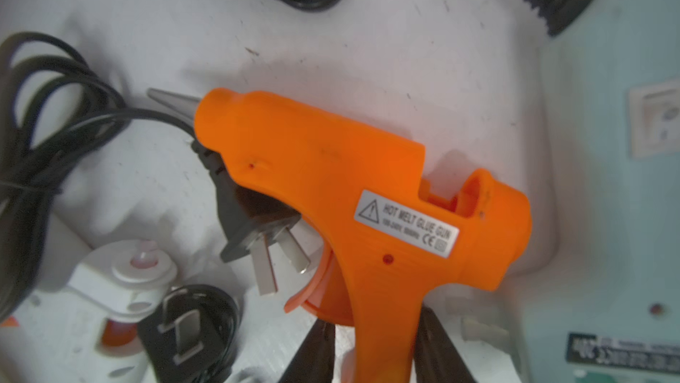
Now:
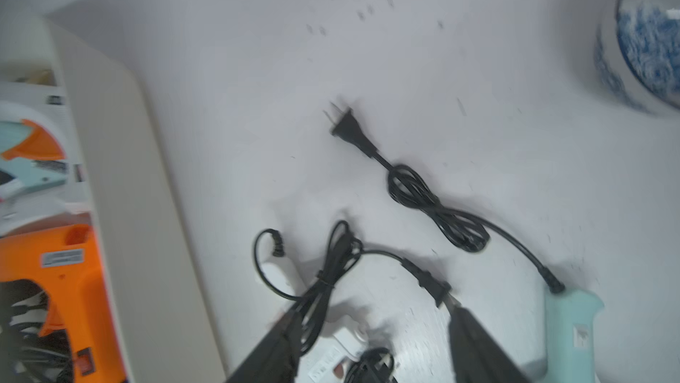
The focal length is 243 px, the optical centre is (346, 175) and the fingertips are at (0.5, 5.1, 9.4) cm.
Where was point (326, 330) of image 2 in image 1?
[50, 279]
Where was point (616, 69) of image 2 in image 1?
out of view
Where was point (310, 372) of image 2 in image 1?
[60, 357]
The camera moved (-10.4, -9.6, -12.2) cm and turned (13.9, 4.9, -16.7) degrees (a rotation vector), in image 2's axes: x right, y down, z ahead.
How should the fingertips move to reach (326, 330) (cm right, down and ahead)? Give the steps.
Match in image 1: (50, 279)
Lens distortion: small
Corrected for the turn = (50, 279) rotated by (-13.9, -4.9, 16.7) degrees = (-78, 255)
Shift in x = -78 - 326 = -404 px
Pixels from centre = -78 - 346 = -424 px
Depth = (focal length · move right - pixels from centre · move ahead) / shift = (243 · (-10.4) - (-424) · (-12.2)) / (-404) = (-2527.2 - 5172.8) / (-404) = -7700 / (-404) = 19.1 cm
Right of the camera ≈ -1.6 cm
Down from the camera ≈ 11.4 cm
From the fingertips = (right, down, depth) - fingertips = (-1.6, 11.4, 19.1) - (0.5, 5.1, 9.4) = (-2.1, 6.3, 9.7) cm
Between the fingers? no
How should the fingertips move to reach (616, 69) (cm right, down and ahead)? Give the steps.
Match in image 1: out of view, so can't triangulate
Estimated depth ≈ 18.0 cm
Right of the camera ≈ 20.1 cm
Down from the camera ≈ -7.4 cm
From the fingertips = (right, down, depth) - fingertips = (20.1, -7.4, 18.0) - (0.5, 5.1, 9.4) = (19.6, -12.5, 8.6) cm
Between the fingers? no
